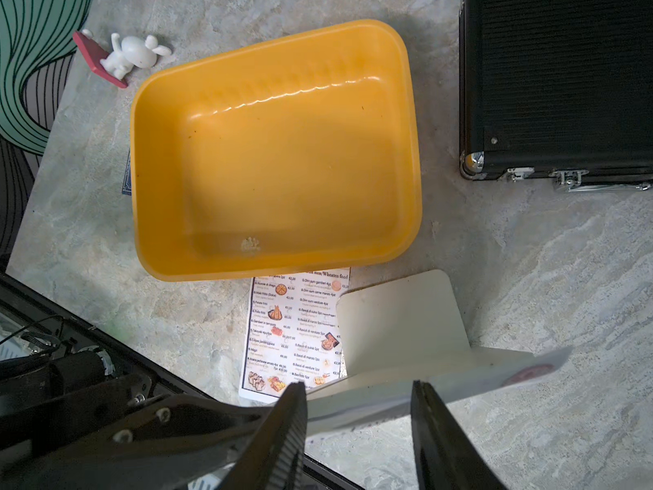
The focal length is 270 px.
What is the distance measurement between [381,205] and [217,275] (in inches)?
8.41

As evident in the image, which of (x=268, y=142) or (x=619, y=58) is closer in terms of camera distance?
(x=619, y=58)

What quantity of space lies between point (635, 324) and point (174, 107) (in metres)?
0.62

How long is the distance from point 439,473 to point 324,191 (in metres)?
0.33

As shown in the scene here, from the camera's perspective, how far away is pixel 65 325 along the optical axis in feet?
1.54

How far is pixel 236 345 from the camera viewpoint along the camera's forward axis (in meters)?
0.40

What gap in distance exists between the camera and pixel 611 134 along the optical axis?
0.23 m

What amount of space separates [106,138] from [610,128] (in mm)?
668

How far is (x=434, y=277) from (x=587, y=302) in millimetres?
169

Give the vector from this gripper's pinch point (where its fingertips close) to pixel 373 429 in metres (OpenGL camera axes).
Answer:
(0.051, -0.167, -0.250)

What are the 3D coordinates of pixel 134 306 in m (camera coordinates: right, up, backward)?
(-0.291, -0.087, -0.451)

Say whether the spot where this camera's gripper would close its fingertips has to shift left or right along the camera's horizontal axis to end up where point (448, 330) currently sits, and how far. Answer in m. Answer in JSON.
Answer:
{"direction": "right", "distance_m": 0.140}

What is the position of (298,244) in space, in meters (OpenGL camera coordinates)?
(-0.035, 0.000, -0.377)

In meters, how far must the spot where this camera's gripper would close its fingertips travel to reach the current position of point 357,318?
0.26

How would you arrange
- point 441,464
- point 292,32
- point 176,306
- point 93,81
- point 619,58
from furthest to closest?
point 93,81 > point 176,306 > point 292,32 > point 619,58 > point 441,464

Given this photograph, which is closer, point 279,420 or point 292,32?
point 279,420

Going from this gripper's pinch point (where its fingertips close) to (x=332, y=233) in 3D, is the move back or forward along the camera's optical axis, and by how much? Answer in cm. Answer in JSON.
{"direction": "forward", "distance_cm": 26.9}

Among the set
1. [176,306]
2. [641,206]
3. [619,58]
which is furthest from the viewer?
[176,306]

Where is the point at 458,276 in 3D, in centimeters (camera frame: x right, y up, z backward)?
(16.3, -3.6, -32.3)

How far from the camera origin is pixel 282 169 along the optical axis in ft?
1.27

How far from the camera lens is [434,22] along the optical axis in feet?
1.12

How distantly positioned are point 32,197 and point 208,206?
1.125 feet

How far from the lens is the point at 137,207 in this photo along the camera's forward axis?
1.190 feet

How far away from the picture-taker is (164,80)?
1.201 ft

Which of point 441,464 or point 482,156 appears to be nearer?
point 441,464

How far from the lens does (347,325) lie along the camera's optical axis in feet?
1.17

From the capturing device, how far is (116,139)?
47.2cm
